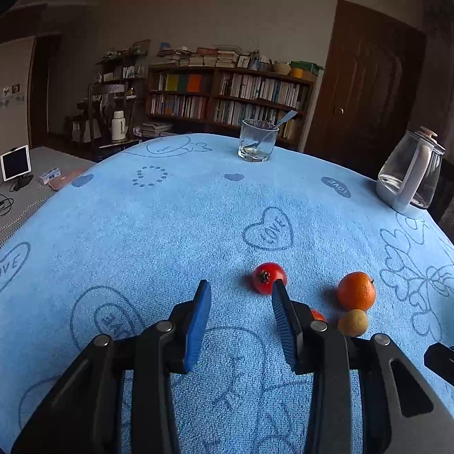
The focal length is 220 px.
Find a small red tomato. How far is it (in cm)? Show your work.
Pixel: (265, 273)
Edge pixels: (254, 286), (282, 269)
Size in pixels = √((282 - 254)² + (286 - 269)²) = 33 px
Real size ≈ 2.7 cm
Depth = focal length · real size / size in pixels = 220 · 2.7 / 33 = 18.0 cm
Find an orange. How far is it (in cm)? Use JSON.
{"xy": [354, 290], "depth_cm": 16.1}
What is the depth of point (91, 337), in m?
0.109
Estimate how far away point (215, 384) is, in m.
0.110
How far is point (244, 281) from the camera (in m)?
0.183
